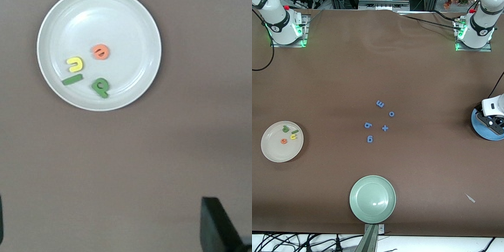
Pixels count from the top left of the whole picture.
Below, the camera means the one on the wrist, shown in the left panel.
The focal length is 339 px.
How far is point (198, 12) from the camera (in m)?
0.552
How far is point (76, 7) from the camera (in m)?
0.541
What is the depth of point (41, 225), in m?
0.626
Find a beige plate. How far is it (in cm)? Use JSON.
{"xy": [99, 15], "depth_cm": 54.8}
